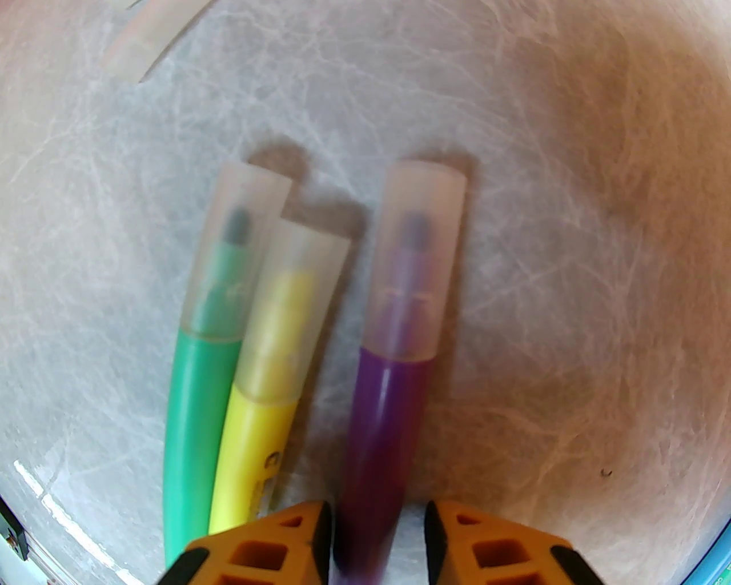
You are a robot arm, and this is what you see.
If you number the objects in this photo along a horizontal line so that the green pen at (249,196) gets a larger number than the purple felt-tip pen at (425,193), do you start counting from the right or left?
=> right
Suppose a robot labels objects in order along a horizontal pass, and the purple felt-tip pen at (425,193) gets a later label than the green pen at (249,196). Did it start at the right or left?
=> left
